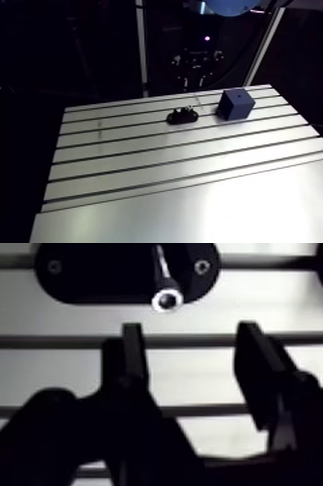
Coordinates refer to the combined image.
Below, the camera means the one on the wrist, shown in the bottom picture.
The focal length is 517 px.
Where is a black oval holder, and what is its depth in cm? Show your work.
Location: (83, 265)
Opposite edges: (34, 267), (220, 267)
Size in the image = 220 - 34 = 186 px
True size ≈ 10.5 cm
Depth = focal length · true size / size in the image = 517 · 10.5 / 186 = 29.2 cm
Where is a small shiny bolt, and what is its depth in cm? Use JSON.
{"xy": [165, 281], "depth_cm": 25.0}
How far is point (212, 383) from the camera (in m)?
0.321
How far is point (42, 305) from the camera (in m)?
0.303
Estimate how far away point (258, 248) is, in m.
0.294
